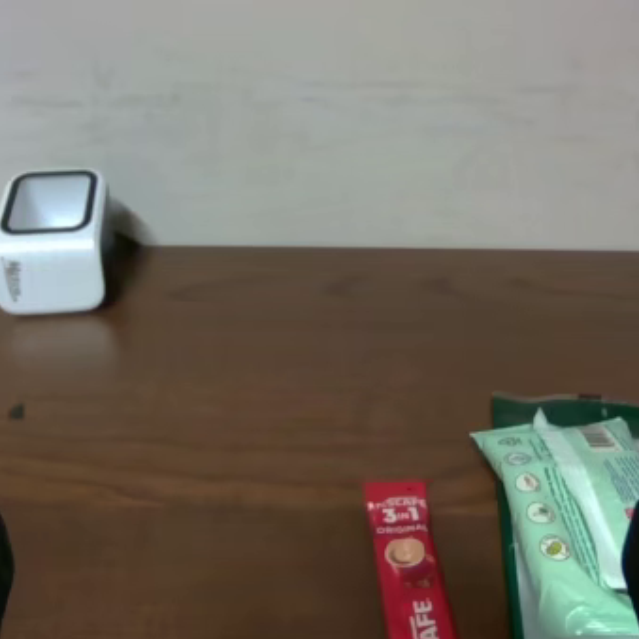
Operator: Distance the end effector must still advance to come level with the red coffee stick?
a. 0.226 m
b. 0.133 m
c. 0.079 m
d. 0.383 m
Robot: b. 0.133 m
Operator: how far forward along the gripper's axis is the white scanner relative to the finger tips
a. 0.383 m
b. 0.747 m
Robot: a. 0.383 m
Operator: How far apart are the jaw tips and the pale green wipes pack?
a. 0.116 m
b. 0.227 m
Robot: b. 0.227 m
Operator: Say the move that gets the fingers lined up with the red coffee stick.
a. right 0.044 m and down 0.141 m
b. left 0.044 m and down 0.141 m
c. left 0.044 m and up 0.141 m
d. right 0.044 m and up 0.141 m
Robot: a. right 0.044 m and down 0.141 m
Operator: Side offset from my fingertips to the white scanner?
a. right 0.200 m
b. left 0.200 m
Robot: b. left 0.200 m
